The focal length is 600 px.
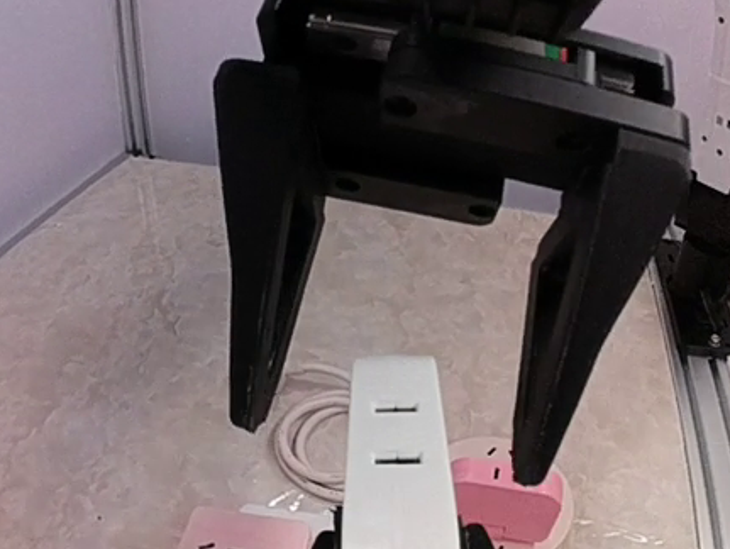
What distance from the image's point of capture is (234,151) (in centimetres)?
11.9

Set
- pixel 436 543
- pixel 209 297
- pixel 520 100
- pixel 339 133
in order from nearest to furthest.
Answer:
pixel 436 543, pixel 520 100, pixel 339 133, pixel 209 297

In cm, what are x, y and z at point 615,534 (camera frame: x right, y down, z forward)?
(16.4, 17.4, 34.8)

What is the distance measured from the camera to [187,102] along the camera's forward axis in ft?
2.782

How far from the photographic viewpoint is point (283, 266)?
0.419ft

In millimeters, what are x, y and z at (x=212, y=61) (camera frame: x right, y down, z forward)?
(-220, -301, 801)

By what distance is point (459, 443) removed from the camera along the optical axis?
0.383 m

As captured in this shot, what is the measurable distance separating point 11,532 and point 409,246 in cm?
46.7

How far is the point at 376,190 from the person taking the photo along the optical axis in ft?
0.494

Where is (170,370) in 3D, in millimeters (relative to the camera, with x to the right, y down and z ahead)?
(-160, 79, 472)

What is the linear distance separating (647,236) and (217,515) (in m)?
0.236

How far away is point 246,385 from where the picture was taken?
12.8cm

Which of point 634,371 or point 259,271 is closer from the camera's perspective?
point 259,271

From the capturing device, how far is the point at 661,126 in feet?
0.356

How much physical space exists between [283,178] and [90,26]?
2.546 feet

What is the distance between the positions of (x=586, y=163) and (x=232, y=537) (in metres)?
0.227

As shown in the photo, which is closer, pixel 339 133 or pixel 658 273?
pixel 339 133

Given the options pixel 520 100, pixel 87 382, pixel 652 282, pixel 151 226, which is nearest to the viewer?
pixel 520 100

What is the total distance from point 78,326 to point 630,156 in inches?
20.45

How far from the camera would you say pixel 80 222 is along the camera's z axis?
0.667 meters

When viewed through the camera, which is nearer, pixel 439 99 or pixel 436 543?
pixel 436 543

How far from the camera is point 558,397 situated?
11.4 centimetres

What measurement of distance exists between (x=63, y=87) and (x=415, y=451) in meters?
0.785
